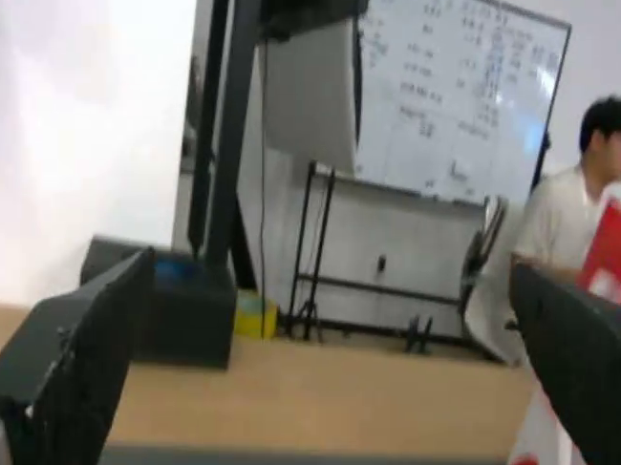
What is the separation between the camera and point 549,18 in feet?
10.59

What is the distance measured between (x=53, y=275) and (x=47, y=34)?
0.822 ft

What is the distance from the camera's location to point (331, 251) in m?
3.41

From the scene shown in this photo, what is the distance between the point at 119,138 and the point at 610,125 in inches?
82.00

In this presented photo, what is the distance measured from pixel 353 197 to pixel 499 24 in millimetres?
1258

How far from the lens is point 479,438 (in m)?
0.66

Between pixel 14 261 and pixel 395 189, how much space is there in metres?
2.86

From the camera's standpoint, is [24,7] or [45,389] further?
[24,7]

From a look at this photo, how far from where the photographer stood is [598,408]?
94 millimetres

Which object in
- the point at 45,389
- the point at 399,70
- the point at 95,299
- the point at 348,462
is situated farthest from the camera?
the point at 399,70

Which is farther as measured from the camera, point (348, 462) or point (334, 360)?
point (334, 360)

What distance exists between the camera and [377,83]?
3063 mm

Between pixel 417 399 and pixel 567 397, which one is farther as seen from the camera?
pixel 417 399

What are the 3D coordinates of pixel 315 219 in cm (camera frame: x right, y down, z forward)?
(3.7, -6.3, 324.4)

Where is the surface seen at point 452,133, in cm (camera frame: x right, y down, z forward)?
(97.6, -50.7, 330.4)

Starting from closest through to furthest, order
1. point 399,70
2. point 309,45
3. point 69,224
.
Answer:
point 69,224, point 309,45, point 399,70

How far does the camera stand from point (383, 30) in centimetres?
296.1

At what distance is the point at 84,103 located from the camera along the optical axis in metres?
0.65

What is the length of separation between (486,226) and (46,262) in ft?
7.67

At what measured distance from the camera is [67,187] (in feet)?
2.16

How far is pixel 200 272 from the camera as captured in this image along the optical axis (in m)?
0.67

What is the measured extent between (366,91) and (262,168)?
2.507ft

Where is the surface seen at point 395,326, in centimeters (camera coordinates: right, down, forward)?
(65.5, 54.7, 362.0)
